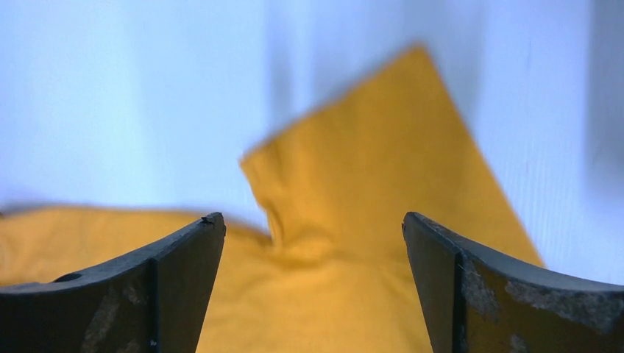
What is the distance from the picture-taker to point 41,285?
64mm

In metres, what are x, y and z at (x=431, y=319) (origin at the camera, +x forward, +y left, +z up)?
(0.114, -0.042, -0.051)

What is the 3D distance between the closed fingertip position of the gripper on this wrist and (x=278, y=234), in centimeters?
13.1

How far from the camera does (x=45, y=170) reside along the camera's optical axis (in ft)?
1.049

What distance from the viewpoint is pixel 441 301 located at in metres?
0.105

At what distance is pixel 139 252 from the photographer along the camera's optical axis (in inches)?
3.74

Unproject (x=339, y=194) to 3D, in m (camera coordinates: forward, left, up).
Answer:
(0.253, -0.019, -0.011)

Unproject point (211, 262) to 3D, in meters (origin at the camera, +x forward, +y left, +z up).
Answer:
(0.131, 0.043, -0.034)

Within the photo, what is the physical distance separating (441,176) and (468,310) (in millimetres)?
159

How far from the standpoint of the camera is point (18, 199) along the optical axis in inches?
13.28

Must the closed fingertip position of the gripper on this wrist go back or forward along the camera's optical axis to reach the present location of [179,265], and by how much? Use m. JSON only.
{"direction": "back", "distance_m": 0.048}

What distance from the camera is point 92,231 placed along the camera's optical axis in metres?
0.322

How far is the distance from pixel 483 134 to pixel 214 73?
0.688 feet

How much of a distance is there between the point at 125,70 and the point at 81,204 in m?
0.146

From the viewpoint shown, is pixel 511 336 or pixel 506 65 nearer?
pixel 511 336

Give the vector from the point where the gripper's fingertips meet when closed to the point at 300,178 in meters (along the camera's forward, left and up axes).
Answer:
(0.108, 0.011, 0.020)

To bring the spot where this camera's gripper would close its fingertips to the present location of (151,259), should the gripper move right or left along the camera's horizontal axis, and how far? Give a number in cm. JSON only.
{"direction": "left", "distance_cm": 4.5}

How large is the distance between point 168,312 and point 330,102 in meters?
0.186

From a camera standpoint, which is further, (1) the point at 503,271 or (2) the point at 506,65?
(2) the point at 506,65

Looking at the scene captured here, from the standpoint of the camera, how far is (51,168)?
12.50 inches

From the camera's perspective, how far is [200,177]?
0.280 m

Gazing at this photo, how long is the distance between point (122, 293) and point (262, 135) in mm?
197

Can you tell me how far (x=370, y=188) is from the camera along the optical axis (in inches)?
9.71

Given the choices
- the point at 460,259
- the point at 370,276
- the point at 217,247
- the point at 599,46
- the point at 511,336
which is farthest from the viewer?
the point at 370,276

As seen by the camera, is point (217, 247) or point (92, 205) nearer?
point (217, 247)

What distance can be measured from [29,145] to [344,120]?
0.321 meters

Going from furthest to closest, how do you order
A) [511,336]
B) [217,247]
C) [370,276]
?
[370,276] → [217,247] → [511,336]
